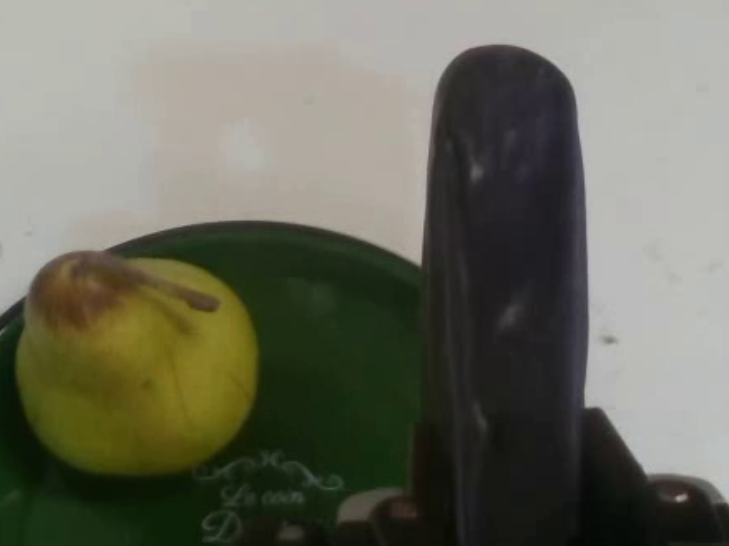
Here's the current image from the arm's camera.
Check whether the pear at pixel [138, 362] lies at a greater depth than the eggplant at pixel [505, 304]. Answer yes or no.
Yes.
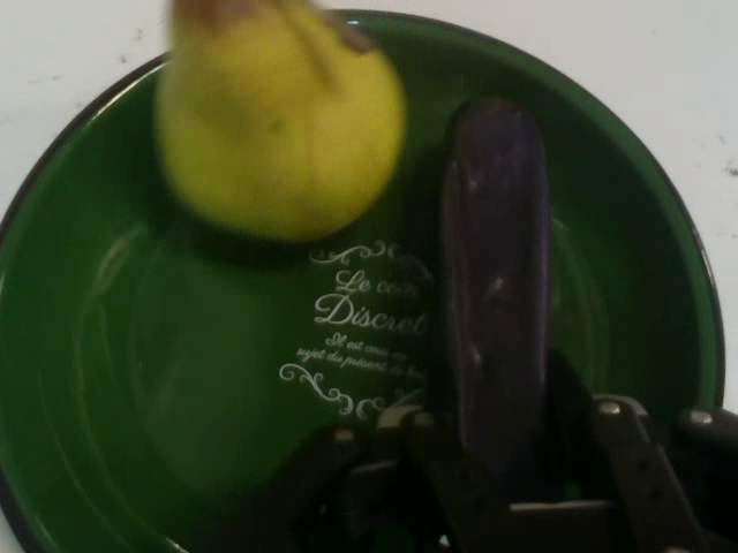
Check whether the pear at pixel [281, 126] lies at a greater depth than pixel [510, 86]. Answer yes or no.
No.
